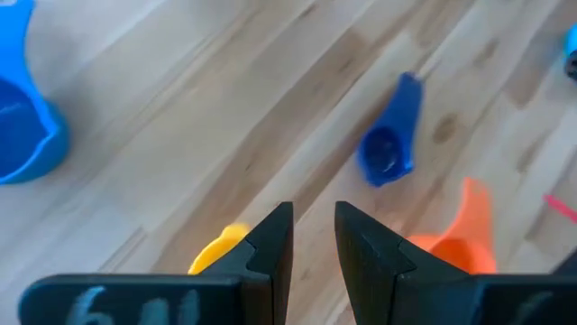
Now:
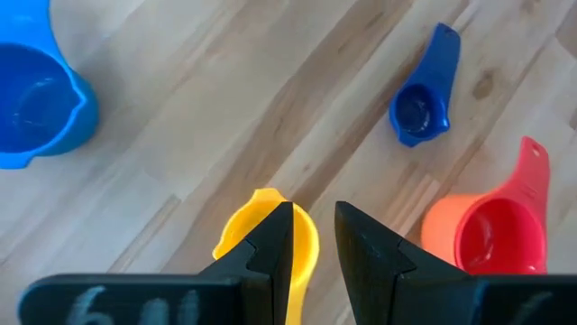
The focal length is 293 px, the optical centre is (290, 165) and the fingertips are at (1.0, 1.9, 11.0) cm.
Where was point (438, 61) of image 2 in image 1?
[404, 105]
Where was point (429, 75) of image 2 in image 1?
[396, 117]
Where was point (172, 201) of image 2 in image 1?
[140, 234]
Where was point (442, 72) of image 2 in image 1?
[407, 116]
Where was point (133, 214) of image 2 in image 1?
[100, 243]
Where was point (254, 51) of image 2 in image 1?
[231, 88]
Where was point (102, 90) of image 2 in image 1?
[73, 121]
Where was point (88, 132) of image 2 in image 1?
[55, 161]
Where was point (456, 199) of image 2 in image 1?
[417, 239]
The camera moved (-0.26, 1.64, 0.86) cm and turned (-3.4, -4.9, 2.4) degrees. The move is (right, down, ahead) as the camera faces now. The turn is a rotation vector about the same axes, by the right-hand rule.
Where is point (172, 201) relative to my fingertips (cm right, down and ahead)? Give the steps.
Same point in image 1: (140, 234)
Lens distortion: small
Corrected for the turn = (140, 234) rotated by (3.4, 4.9, -2.4) degrees = (174, 219)
Shift in y = 219 - 201 = 18 px
Pixels from centre = 219 - 165 = 54 px
Depth = (focal length · move down - pixels from centre · move ahead) / shift = (293 · 1.64 - 54 · 0.86) / 18 = (480.52 - 46.44) / 18 = 434.08 / 18 = 24.1 cm
Right of the camera = (x - centre x) · depth / focal length = (172 - 290) · 24.1 / 293 = -9.7 cm
Down from the camera = (y - centre y) · depth / focal length = (201 - 165) · 24.1 / 293 = 3.0 cm
Offset = (right, down, depth) - fingertips = (-9.7, 3.0, 24.1) - (1.0, 1.9, 11.0) = (-10.7, 1.1, 13.1) cm
If I closed now, would that point be between the fingertips? no
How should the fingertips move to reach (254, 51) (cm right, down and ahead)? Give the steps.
Same point in image 1: (231, 88)
Lens distortion: small
Corrected for the turn = (231, 88) rotated by (3.4, 4.9, -2.4) degrees = (252, 72)
Shift in y = 72 - 51 = 21 px
Pixels from centre = 72 - 165 = -93 px
Depth = (focal length · move down - pixels from centre · move ahead) / shift = (293 · 1.64 - (-93) · 0.86) / 21 = (480.52 - (-79.98)) / 21 = 560.5 / 21 = 26.7 cm
Right of the camera = (x - centre x) · depth / focal length = (254 - 290) · 26.7 / 293 = -3.3 cm
Down from the camera = (y - centre y) · depth / focal length = (51 - 165) · 26.7 / 293 = -10.4 cm
Offset = (right, down, depth) - fingertips = (-3.3, -10.4, 26.7) - (1.0, 1.9, 11.0) = (-4.3, -12.3, 15.7) cm
If I closed now, would that point be between the fingertips? no
